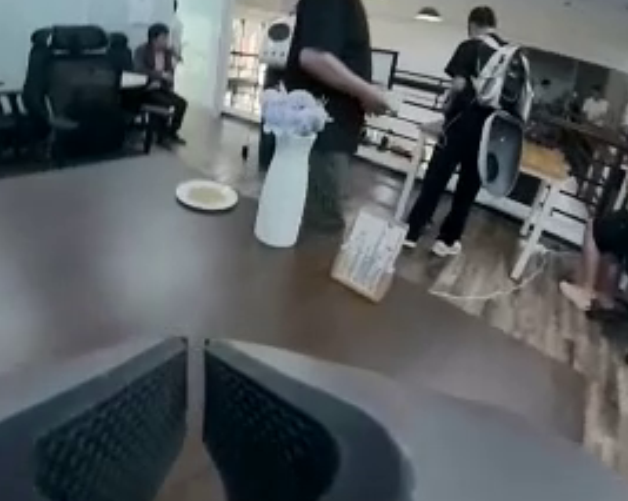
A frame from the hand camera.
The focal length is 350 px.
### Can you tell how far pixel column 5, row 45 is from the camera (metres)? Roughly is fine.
1.95 metres

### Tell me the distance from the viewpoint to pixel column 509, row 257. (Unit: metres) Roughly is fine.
2.71 metres

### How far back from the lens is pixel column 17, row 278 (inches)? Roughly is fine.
17 inches

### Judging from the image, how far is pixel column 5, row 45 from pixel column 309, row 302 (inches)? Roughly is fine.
135 inches

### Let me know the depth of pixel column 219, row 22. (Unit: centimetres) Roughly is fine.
388 centimetres

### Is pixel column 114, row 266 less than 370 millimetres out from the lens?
no

